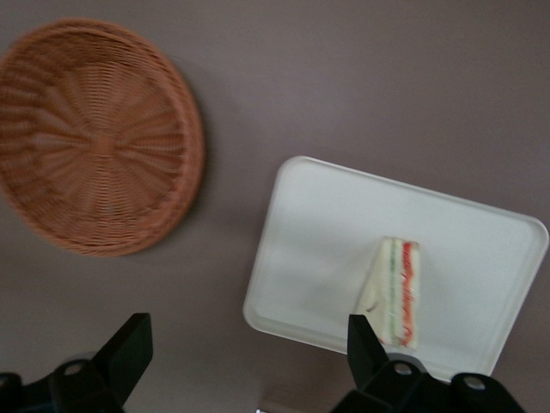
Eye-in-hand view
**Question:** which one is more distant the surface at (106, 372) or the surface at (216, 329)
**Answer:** The surface at (216, 329)

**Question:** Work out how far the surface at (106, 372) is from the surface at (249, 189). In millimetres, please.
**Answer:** Roughly 367 millimeters

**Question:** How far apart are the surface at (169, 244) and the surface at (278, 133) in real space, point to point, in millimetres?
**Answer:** Roughly 226 millimeters

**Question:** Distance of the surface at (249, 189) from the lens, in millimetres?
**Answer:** Roughly 467 millimeters

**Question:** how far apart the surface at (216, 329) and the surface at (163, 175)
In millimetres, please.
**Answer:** Roughly 244 millimeters

